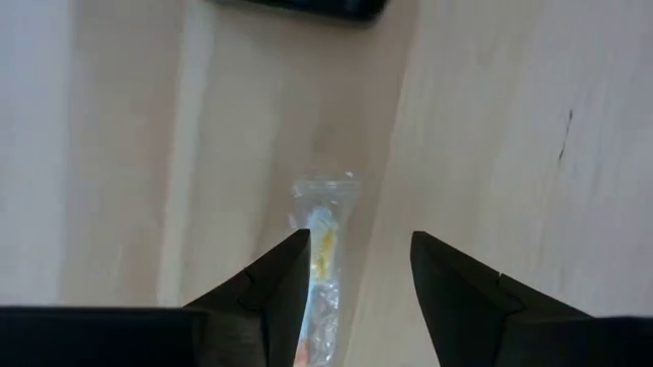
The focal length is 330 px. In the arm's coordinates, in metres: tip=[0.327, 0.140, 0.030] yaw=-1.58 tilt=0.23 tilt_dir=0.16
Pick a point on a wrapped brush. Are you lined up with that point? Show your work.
Wrapped brush: pixel (321, 254)
Going straight down, the gripper lands at: (356, 218)
Offset right in the picture ≈ -0.015 m
Offset up in the picture ≈ -0.017 m
Picture right, in the arm's axes = (cos(yaw), sin(yaw)) = (cos(-1.58), sin(-1.58)) = (-0.009, -1.000)
Picture up, in the arm's axes = (-sin(yaw), cos(yaw)) = (1.000, -0.009)
Move = offset right × picture right + offset up × picture up = -0.015 × (-0.009, -1.000) + (-0.017) × (1.000, -0.009) = (-0.017, 0.015) m
Target = tip + move = (0.327, 0.140) + (-0.017, 0.015) = (0.310, 0.155) m
Length of the move = √((-0.017)² + 0.015²) = 0.023 m
Lined up (within 0.02 m)? 0.023 ≥ 0.02, so no
